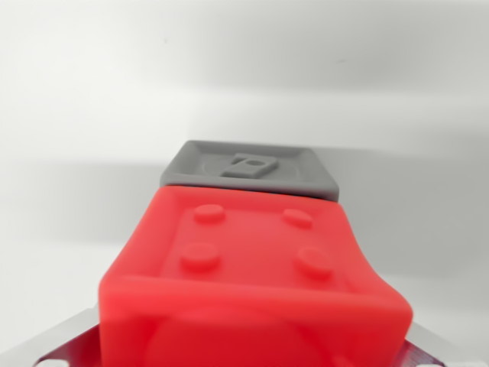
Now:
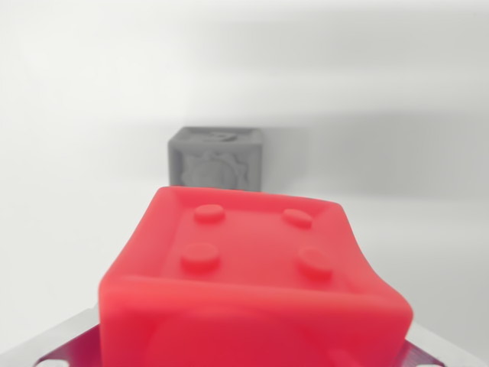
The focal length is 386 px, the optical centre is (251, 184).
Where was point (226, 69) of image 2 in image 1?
[266, 47]
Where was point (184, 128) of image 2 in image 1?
[190, 142]
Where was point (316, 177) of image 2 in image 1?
[398, 230]
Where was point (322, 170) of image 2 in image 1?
[408, 220]
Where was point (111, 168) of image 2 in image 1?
[68, 202]
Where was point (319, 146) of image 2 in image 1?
[409, 181]
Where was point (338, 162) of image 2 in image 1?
[436, 208]
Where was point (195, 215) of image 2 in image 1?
moved
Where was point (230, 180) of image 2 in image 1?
hidden
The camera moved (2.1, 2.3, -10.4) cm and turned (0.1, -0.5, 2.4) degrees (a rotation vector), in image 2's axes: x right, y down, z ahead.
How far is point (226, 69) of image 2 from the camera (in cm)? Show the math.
Same point in image 1: (266, 47)
Lens distortion: small
With the camera's turn undone = (266, 47) rotated by (-0.1, 0.5, -2.4) degrees = (264, 47)
Disparity in x = 264 - 226 = 38 px
Pixels from centre = 264 - 251 = 13 px
Depth = (focal length * move right - pixels from centre * move ahead) / disparity = (386 * 2.1 - 13 * (-10.4)) / 38 = (810.6 - (-135.2)) / 38 = 945.8 / 38 = 24.9 cm
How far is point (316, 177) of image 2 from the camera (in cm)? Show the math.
Same point in image 1: (398, 230)
Lens distortion: small
With the camera's turn undone = (398, 230) rotated by (-0.1, 0.5, -2.4) degrees = (404, 225)
Disparity in x = 404 - 316 = 88 px
Pixels from centre = 404 - 251 = 153 px
Depth = (focal length * move right - pixels from centre * move ahead) / disparity = (386 * 2.1 - 153 * (-10.4)) / 88 = (810.6 - (-1591.2)) / 88 = 2401.8 / 88 = 27.3 cm
